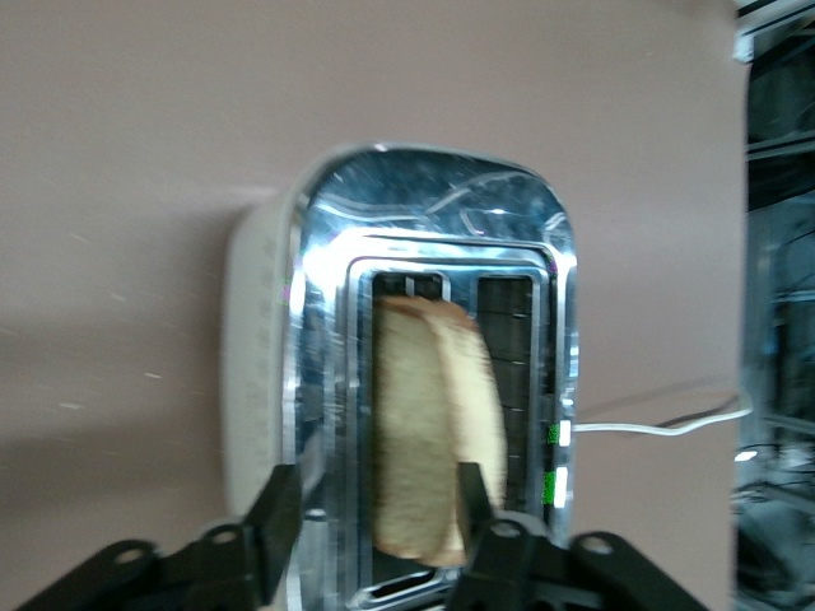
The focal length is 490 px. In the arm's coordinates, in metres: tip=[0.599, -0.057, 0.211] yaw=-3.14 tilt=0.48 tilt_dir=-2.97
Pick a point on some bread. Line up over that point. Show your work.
Bread: at (437, 406)
Going straight down, the gripper lands at: (344, 457)
Gap right in the picture ≈ 0.036 m
Gap up in the picture ≈ 0.018 m
Picture right, in the arm's axes = (cos(yaw), sin(yaw)) = (cos(-3.14), sin(-3.14)) = (-1.000, -0.002)
Picture up, in the arm's axes = (-sin(yaw), cos(yaw)) = (0.002, -1.000)
Move = gap right × picture right + gap up × picture up = 0.036 × (-1.000, -0.002) + 0.018 × (0.002, -1.000) = (-0.036, -0.018) m
New position = tip + move = (0.599, -0.057) + (-0.036, -0.018) = (0.563, -0.075) m
Distance to move = √((-0.036)² + (-0.018)²) = 0.040 m
Lined up to begin with (within 0.02 m)? 0.040 ≥ 0.02, so no
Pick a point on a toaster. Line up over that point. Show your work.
Toaster: at (462, 228)
Going straight down, the gripper lands at: (344, 457)
Gap right in the picture ≈ 0.055 m
Gap up in the picture ≈ 0.091 m
Picture right, in the arm's axes = (cos(yaw), sin(yaw)) = (cos(-3.14), sin(-3.14)) = (-1.000, -0.002)
Picture up, in the arm's axes = (-sin(yaw), cos(yaw)) = (0.002, -1.000)
Move = gap right × picture right + gap up × picture up = 0.055 × (-1.000, -0.002) + 0.091 × (0.002, -1.000) = (-0.055, -0.091) m
New position = tip + move = (0.599, -0.057) + (-0.055, -0.091) = (0.544, -0.148) m
Distance to move = √((-0.055)² + (-0.091)²) = 0.106 m
Lined up to begin with (within 0.02 m)? 0.106 ≥ 0.02, so no
